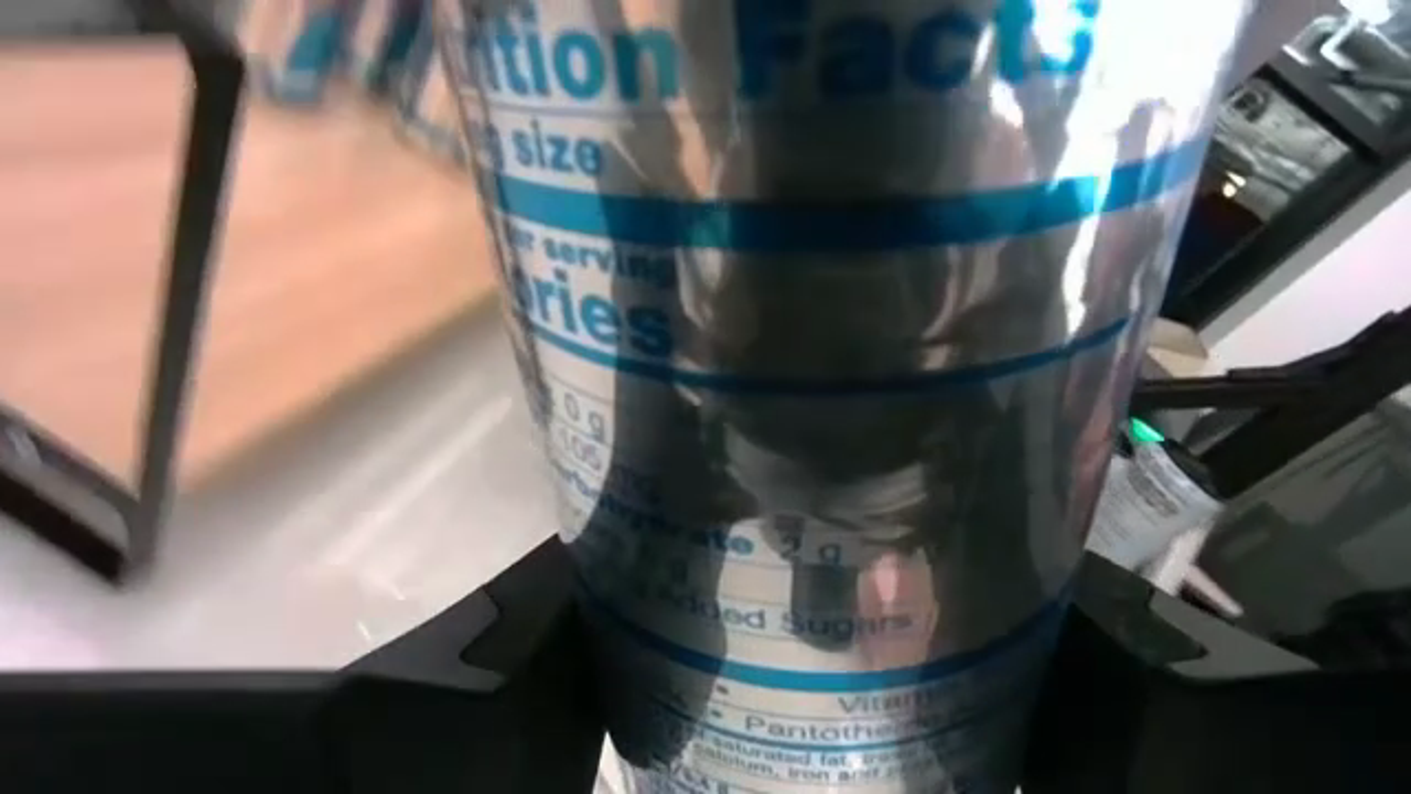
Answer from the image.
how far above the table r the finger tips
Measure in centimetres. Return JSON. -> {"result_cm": 18.9}
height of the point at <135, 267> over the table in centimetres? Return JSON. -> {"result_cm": 4.4}
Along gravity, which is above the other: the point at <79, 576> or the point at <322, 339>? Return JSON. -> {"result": "point at <322, 339>"}
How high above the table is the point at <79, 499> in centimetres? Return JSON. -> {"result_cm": 3.7}
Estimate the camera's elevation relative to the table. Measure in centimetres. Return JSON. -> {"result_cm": 25.2}
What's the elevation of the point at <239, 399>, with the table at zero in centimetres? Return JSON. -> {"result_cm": 4.7}
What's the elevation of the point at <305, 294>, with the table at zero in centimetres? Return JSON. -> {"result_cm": 4.6}
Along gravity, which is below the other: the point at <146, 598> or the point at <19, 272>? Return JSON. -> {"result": "point at <146, 598>"}
